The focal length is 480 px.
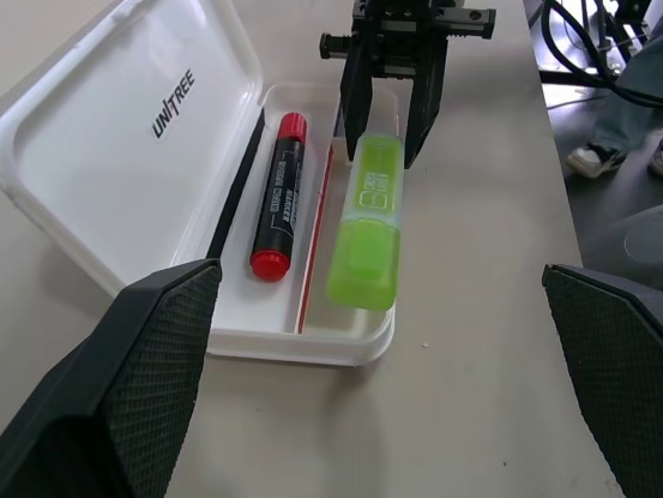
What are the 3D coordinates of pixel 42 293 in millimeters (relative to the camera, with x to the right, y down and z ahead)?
(-137, 21, 229)

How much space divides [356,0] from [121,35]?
0.383ft

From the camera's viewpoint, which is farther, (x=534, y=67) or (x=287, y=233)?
(x=534, y=67)

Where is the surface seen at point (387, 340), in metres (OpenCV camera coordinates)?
(0.022, 0.036, 0.188)

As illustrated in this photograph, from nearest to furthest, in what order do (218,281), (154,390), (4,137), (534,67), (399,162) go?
(154,390) → (218,281) → (4,137) → (399,162) → (534,67)

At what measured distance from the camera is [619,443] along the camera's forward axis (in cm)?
7.2

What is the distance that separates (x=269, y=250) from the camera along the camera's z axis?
0.218 m

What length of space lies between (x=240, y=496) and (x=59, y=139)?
0.138 m

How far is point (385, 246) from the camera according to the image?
169 mm

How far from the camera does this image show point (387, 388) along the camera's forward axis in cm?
17.9

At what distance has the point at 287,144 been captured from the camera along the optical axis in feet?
0.887

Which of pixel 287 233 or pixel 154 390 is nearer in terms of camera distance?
pixel 154 390

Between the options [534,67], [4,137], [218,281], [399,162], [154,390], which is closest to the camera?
[154,390]

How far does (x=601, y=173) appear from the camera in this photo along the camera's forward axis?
1.184 meters

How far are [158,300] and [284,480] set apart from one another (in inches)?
4.38

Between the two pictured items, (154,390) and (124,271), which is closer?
(154,390)

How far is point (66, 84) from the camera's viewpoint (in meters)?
0.174

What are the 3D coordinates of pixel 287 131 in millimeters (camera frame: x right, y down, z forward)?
(-26, -69, 279)

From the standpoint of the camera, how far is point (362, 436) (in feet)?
0.552

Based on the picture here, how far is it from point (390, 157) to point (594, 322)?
13.8 cm

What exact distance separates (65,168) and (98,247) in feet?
0.102

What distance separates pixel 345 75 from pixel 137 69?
0.320 feet

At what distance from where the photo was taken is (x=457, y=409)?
0.172m
